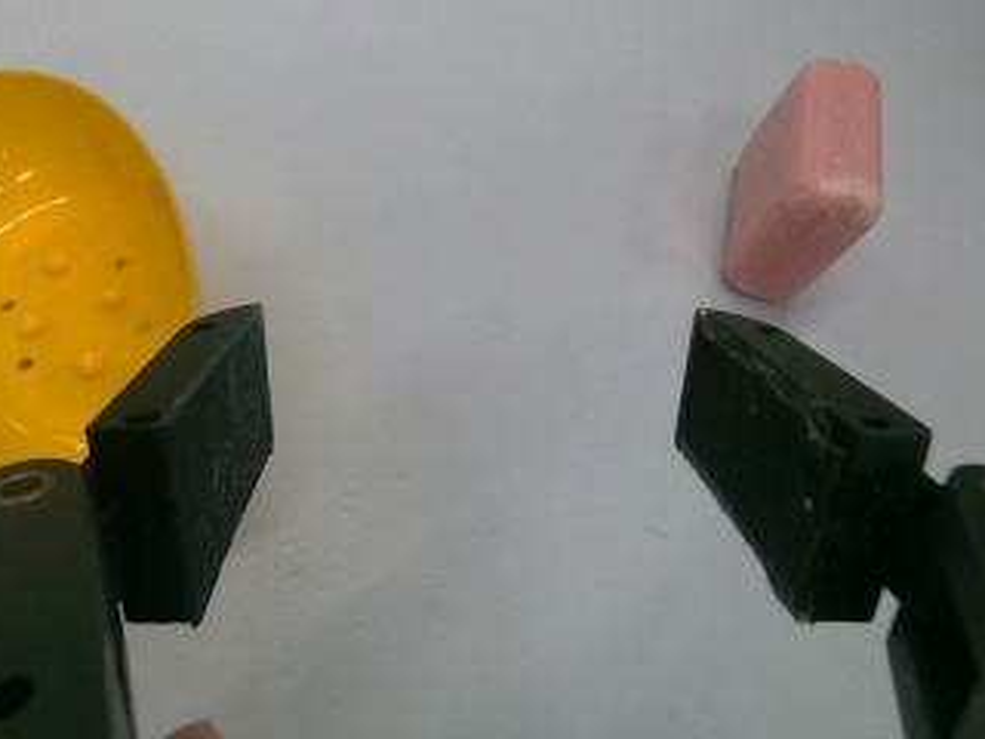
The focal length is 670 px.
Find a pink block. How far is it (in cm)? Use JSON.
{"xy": [804, 177], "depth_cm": 20.5}
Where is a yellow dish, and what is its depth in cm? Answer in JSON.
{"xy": [13, 263], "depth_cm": 18.9}
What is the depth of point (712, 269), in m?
0.249
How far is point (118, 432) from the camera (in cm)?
7.3
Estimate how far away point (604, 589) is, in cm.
18.8
